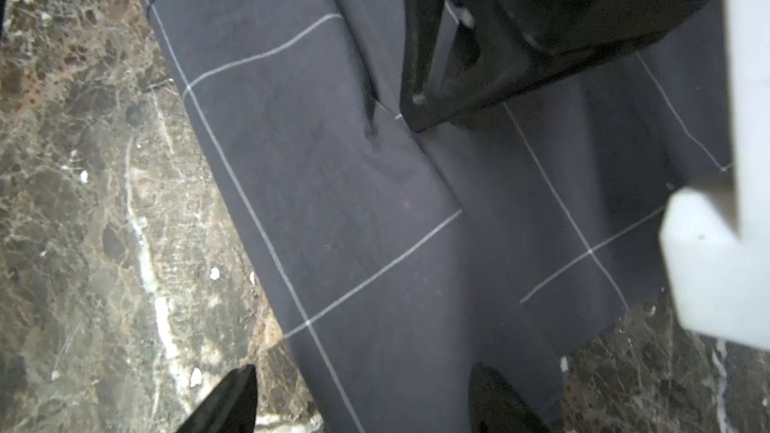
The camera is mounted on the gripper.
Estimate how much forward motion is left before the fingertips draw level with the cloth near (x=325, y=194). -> 5.6 cm more.
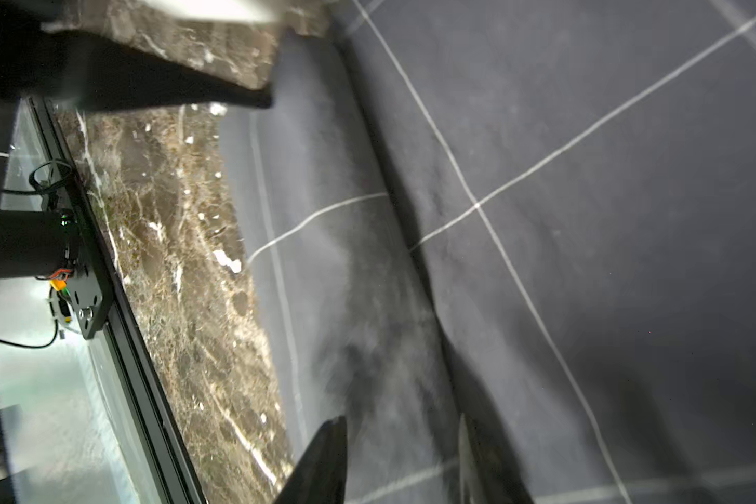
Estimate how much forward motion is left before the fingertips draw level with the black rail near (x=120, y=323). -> 20.5 cm more.
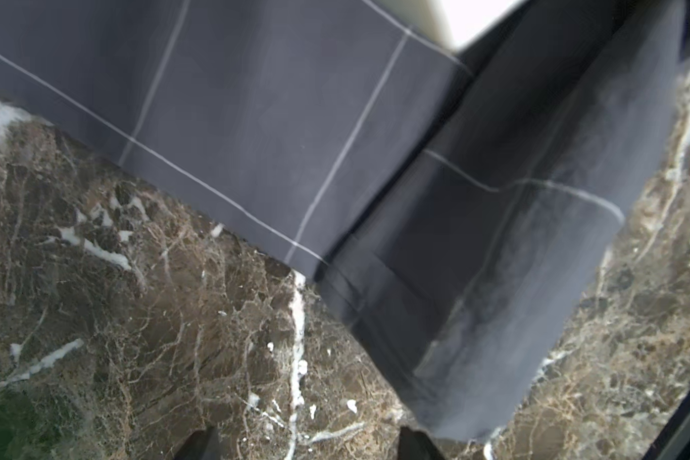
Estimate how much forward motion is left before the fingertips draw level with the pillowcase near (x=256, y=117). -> 9.2 cm more.
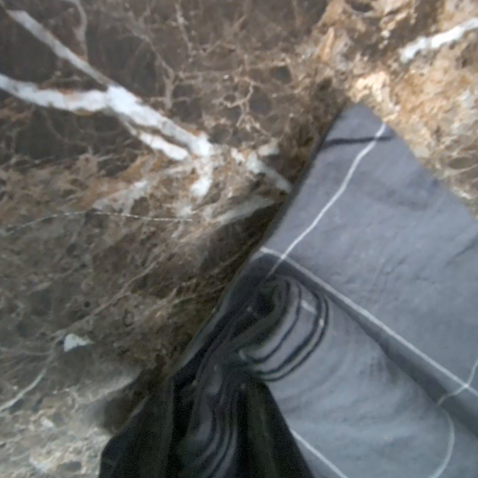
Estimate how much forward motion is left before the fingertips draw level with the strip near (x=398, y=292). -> 2.4 cm more.
